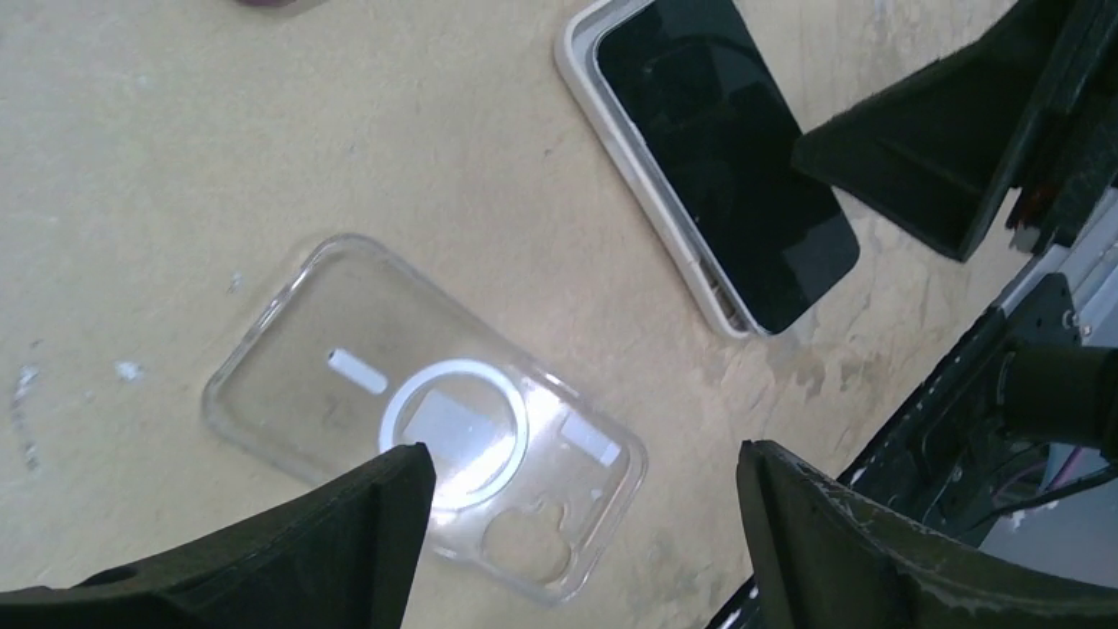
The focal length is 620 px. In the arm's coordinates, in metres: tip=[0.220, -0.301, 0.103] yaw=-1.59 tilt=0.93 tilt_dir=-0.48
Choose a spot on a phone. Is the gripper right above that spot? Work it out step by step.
Phone: at (705, 121)
Spot straight below the gripper: (468, 412)
Gap right in the image ≈ 0.095 m
Gap up in the image ≈ 0.118 m
Image right, in the arm's axes = (cos(yaw), sin(yaw)) = (cos(-1.59), sin(-1.59)) = (-0.019, -1.000)
Image up, in the arm's axes = (-sin(yaw), cos(yaw)) = (1.000, -0.019)
Move = gap right · image right + gap up · image up = 0.095 · (-0.019, -1.000) + 0.118 · (1.000, -0.019) = (0.116, -0.097) m
Target = tip + move = (0.220, -0.301) + (0.116, -0.097) = (0.336, -0.398) m
Distance to move = √(0.116² + (-0.097)²) = 0.151 m
Lined up (within 0.02 m)? 0.151 ≥ 0.02, so no
